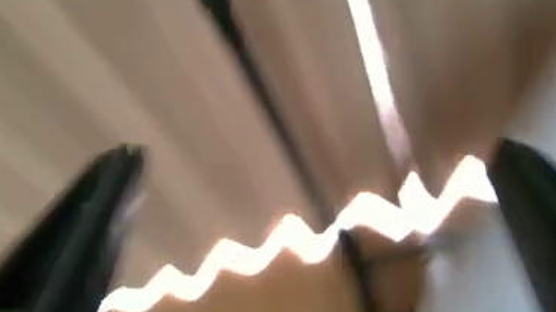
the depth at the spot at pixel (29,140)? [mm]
808 mm
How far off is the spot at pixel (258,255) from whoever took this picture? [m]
1.173 m
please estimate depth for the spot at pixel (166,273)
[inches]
46.9 in
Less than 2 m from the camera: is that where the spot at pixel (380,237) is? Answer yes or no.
yes
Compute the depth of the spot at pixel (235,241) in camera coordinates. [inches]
44.0 in
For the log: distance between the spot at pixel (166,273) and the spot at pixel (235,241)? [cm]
21.2 cm
